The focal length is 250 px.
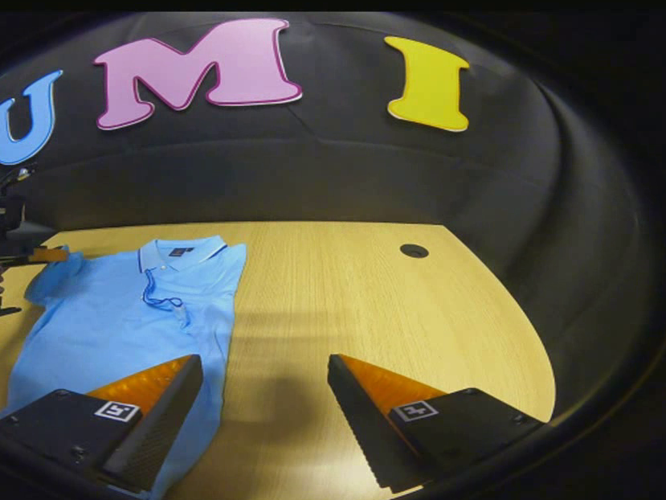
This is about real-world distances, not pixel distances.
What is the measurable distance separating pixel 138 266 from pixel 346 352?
1.293ft

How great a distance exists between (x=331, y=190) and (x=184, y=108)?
0.358 metres

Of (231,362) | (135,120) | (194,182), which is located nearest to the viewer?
(231,362)

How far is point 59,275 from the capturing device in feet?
0.792

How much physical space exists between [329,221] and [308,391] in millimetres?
440

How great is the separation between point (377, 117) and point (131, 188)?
57.3cm

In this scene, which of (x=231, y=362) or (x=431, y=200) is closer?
(x=231, y=362)

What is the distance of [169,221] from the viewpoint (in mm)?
510

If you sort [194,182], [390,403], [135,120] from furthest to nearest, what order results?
[194,182] → [135,120] → [390,403]

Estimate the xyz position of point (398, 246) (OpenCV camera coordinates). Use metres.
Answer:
(0.138, -0.011, 0.488)

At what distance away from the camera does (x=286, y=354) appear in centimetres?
23.9

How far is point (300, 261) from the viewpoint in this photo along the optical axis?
41.0 cm

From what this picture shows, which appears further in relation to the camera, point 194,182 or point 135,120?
point 194,182

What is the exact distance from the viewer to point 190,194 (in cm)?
46.4

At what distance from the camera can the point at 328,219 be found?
570mm

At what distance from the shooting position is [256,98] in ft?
1.078

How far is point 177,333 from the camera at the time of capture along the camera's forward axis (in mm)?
237

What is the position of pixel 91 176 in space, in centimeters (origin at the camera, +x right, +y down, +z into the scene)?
(-56.0, -24.3, 33.7)

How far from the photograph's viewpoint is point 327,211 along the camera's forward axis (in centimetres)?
55.5

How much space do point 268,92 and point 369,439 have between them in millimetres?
488

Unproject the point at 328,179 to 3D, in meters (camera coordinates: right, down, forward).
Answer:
(-0.003, -0.166, 0.490)

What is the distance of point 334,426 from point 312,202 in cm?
47.5

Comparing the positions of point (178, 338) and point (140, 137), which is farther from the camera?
point (140, 137)
